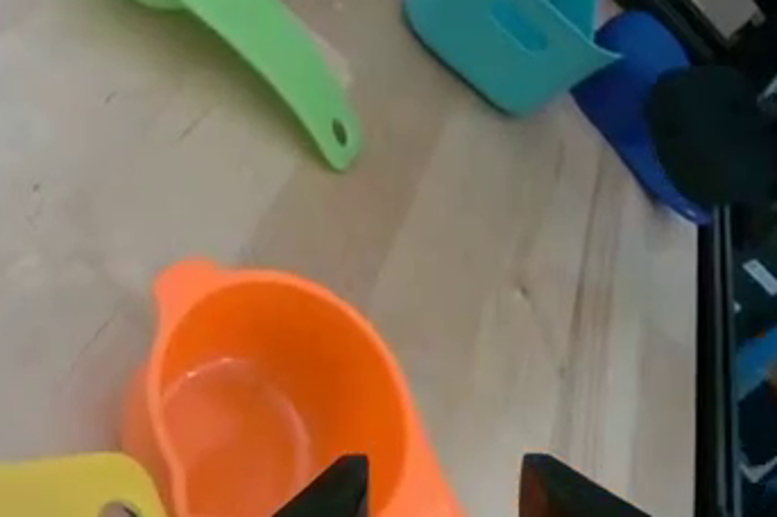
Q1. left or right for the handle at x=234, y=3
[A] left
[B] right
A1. [A]

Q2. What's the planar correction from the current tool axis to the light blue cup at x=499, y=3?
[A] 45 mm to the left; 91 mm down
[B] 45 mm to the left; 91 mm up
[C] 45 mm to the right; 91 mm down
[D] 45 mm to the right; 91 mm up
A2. [D]

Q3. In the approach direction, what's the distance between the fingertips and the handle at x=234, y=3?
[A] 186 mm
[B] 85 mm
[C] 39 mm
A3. [A]

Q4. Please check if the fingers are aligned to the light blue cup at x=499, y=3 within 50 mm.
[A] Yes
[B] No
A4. [B]

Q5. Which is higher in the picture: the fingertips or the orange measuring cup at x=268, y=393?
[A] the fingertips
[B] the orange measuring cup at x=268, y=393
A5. [B]

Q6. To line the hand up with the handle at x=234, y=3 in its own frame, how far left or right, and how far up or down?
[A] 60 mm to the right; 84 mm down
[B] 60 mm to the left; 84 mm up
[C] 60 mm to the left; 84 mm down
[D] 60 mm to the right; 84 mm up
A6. [B]

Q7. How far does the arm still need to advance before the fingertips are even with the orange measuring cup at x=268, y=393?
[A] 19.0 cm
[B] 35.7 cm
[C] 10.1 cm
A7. [C]

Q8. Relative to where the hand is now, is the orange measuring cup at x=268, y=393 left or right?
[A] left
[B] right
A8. [A]

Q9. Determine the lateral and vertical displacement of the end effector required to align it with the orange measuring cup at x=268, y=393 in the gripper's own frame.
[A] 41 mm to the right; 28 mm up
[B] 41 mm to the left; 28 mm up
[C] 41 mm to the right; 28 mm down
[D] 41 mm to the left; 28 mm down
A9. [D]

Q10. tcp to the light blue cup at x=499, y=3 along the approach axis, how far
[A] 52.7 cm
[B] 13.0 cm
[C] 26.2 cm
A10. [C]

